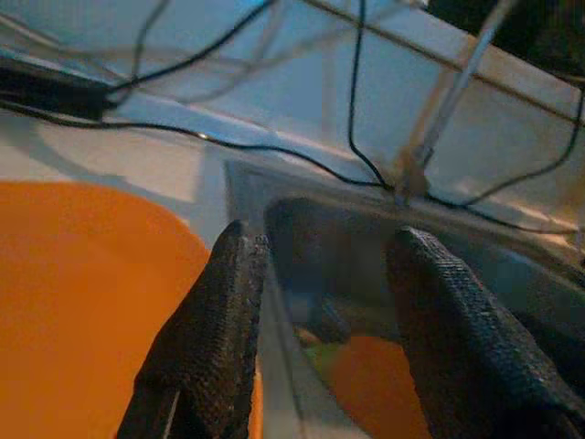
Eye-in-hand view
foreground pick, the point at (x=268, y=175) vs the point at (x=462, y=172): the point at (x=268, y=175)
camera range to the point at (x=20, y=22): 36.7 centimeters
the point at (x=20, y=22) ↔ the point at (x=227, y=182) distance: 26.1 centimeters
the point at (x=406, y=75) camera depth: 48.5 centimeters
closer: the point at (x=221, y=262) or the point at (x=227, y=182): the point at (x=221, y=262)
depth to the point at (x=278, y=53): 44.0 centimeters
